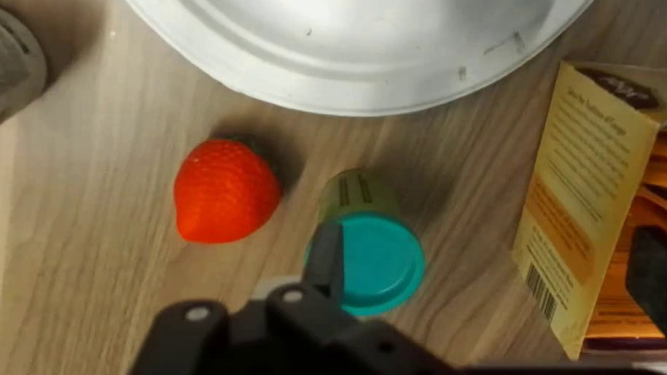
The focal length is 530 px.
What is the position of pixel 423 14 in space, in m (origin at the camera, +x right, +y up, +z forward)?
(0.038, 0.074, 0.222)

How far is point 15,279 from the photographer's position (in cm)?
29.1

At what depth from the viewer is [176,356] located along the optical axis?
0.326 feet

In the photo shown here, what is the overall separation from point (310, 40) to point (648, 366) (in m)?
0.206

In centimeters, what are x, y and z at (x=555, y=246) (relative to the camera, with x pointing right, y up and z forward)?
(10.0, -2.7, 23.4)

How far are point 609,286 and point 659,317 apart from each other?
0.106 meters

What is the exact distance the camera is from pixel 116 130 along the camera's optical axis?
0.251m

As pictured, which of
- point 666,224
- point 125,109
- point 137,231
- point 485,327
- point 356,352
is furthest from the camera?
point 485,327

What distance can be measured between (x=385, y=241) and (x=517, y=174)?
0.089m

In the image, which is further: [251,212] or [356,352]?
[251,212]

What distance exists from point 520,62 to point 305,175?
11.3 cm

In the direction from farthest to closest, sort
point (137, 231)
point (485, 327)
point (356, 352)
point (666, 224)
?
point (485, 327) > point (137, 231) > point (666, 224) > point (356, 352)

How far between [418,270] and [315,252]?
98 millimetres

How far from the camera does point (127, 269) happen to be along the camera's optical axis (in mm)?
289

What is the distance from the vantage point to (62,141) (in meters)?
0.253

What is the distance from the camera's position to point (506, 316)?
31.2 centimetres

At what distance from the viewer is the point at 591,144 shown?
205mm

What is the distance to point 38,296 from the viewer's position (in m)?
0.297

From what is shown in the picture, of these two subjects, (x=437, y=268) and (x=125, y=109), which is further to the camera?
(x=437, y=268)

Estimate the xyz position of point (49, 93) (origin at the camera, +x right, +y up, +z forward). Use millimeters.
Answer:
(-121, 41, 242)

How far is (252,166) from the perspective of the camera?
0.226 metres

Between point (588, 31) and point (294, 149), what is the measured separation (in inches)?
5.71
